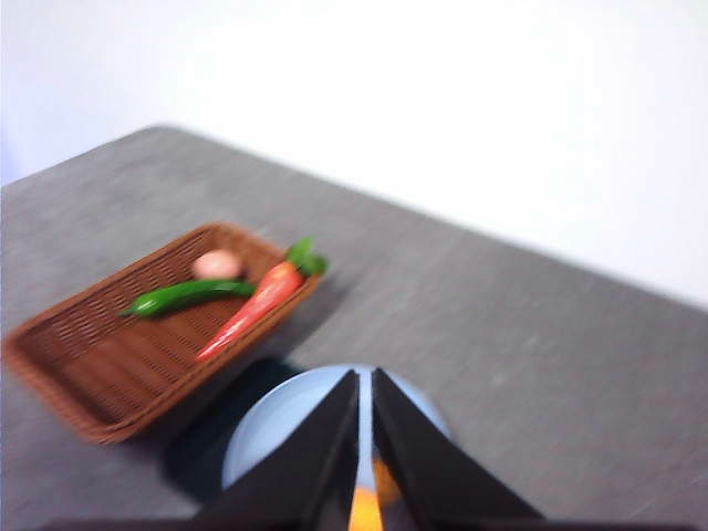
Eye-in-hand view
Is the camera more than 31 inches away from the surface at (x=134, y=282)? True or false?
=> False
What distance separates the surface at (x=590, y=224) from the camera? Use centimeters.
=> Approx. 72.6 centimeters
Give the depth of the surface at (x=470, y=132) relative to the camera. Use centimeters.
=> Approx. 74.6 centimeters
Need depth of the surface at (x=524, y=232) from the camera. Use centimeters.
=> Approx. 78.5 centimeters
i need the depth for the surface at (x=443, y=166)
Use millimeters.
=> Approx. 799 millimeters
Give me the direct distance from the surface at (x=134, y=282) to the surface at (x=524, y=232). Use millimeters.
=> Approx. 563 millimeters
